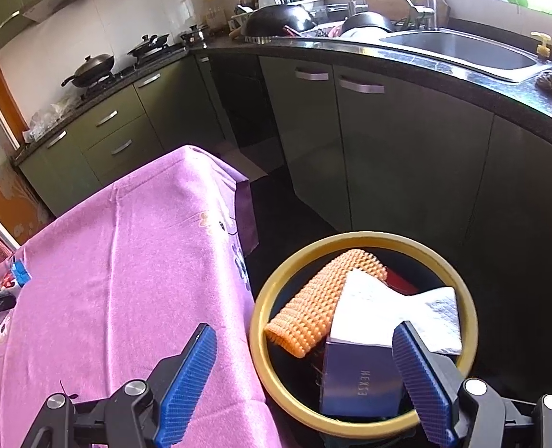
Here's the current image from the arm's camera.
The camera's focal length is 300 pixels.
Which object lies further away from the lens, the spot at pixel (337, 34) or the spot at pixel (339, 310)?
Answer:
The spot at pixel (337, 34)
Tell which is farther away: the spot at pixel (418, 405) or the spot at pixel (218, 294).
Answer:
The spot at pixel (218, 294)
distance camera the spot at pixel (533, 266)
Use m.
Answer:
Approximately 0.376 m
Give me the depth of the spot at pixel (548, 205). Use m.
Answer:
Approximately 0.307 m
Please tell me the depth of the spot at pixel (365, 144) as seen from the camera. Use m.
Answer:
Approximately 0.694 m
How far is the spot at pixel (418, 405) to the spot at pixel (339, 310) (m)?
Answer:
Approximately 0.204 m
